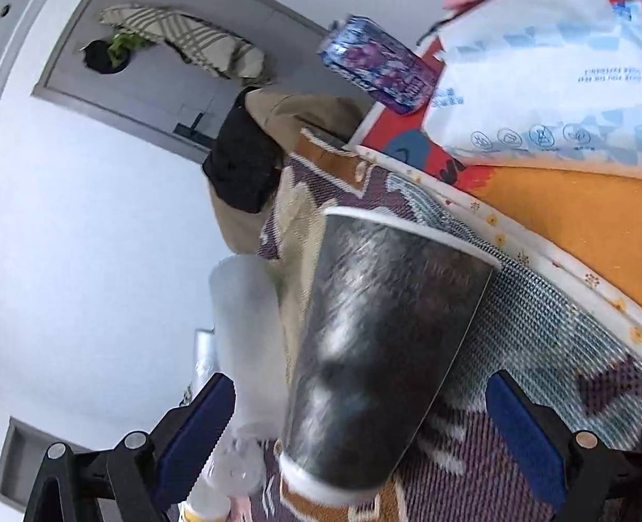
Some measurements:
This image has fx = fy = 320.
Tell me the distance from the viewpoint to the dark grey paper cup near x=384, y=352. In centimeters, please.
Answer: It's 11.7cm away.
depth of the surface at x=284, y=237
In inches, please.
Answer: The surface at x=284, y=237 sits about 15.2in away.
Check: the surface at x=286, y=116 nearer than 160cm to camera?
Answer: Yep
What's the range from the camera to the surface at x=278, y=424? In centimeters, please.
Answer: The depth is 25.8cm.
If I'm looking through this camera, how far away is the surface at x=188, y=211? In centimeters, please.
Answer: About 158.5cm.
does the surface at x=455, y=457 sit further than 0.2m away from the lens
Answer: Nope
